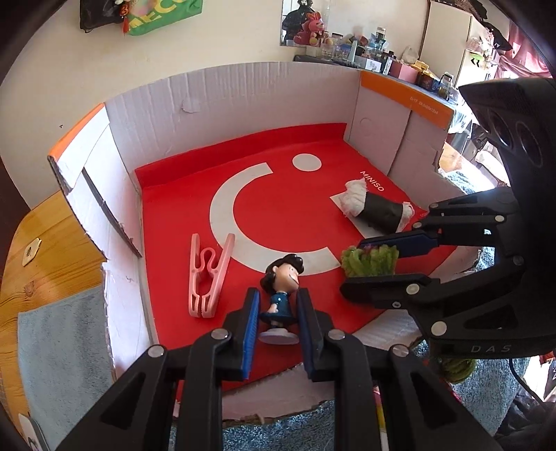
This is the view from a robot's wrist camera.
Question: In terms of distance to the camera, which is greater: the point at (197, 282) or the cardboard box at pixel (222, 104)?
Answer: The cardboard box at pixel (222, 104)

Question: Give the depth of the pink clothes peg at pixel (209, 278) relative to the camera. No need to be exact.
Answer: Approx. 0.13 metres

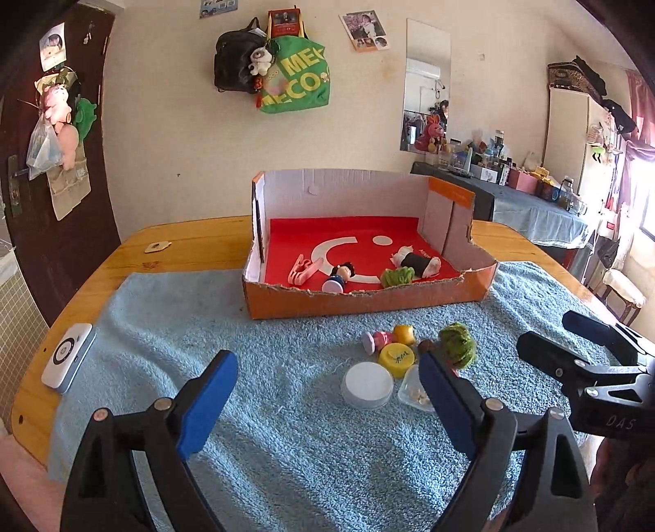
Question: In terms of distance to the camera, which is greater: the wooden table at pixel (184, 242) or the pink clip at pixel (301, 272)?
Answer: The wooden table

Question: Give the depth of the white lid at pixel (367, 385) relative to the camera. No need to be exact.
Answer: Approx. 0.17 metres

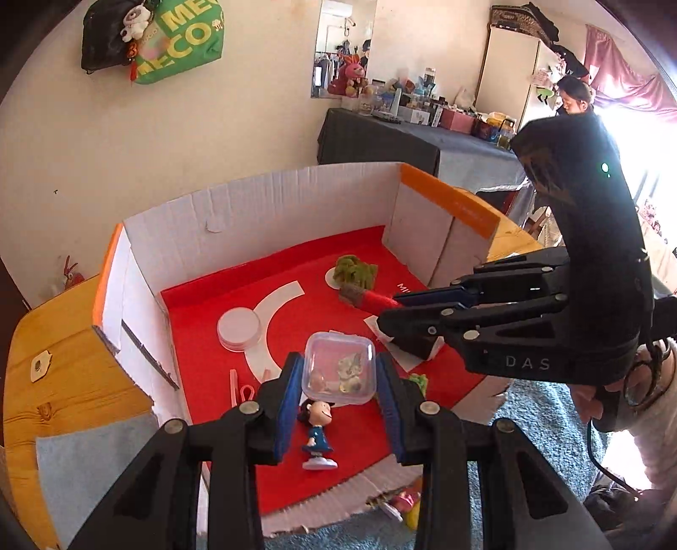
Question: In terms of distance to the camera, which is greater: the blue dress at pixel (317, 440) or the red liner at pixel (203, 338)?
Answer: The red liner

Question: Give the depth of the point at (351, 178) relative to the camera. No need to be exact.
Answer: Approx. 0.24 metres

